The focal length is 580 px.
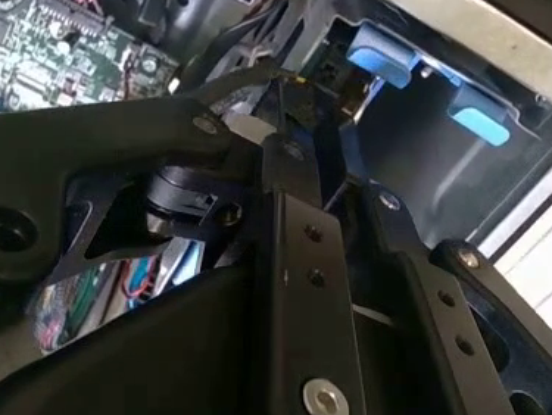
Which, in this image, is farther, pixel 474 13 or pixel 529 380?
pixel 474 13

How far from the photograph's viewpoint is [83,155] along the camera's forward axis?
0.086m

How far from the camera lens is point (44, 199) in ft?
0.247

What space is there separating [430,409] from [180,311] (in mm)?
35

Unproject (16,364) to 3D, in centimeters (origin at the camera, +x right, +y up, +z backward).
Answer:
(-2.9, -1.7, -6.7)

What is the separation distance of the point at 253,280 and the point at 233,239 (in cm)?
2.4

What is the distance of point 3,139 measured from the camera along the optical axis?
3.15 inches

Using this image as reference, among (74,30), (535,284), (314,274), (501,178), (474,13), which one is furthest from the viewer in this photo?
(535,284)

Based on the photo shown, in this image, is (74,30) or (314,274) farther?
(74,30)

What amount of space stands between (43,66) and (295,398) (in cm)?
26.4

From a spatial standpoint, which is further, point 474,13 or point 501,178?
point 501,178

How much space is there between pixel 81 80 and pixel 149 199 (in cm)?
20.8

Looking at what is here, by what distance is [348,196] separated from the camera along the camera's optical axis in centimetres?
12.7

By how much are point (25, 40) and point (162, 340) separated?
25.0 cm

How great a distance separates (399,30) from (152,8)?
0.094 m

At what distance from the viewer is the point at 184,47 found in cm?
28.7

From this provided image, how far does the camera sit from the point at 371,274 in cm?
10.7

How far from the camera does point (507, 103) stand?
0.150 meters

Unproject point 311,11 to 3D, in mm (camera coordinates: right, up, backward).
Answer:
(10, 56, -161)

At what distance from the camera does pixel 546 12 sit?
121 mm

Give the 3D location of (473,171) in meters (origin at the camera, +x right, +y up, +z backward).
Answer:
(0.064, 0.012, -0.188)

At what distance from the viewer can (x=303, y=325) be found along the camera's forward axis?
0.075 metres

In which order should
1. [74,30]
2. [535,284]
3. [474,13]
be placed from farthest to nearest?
[535,284] → [74,30] → [474,13]
